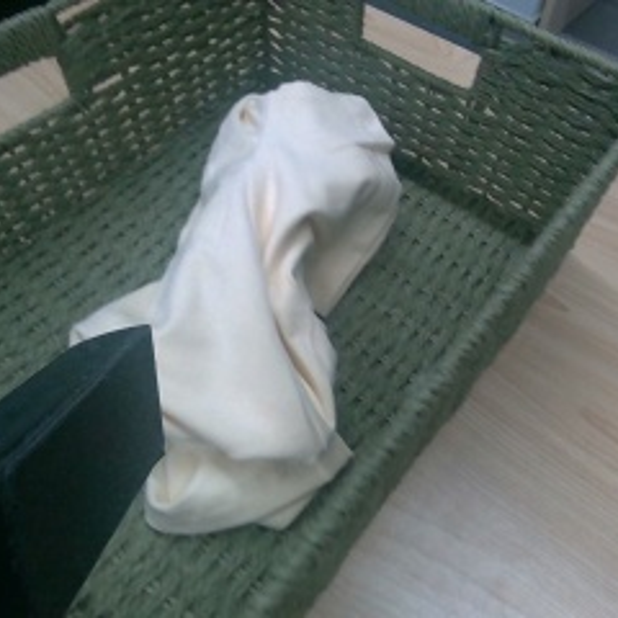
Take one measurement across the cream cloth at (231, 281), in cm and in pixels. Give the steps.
True size ≈ 20.9 cm
Opposite edges: (183, 532), (268, 95)
Apparent size = √((268 − 183)² + (532 − 95)²) = 445 px
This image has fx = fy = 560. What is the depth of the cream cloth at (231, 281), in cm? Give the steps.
Depth = focal length × true size / apparent size = 560 × 20.9 / 445 = 26.3 cm
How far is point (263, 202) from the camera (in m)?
0.252
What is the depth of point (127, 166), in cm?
36.0
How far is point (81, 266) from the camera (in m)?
0.320
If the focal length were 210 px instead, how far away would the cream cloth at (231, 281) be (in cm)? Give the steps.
Depth = focal length × true size / apparent size = 210 × 20.9 / 445 = 9.9 cm
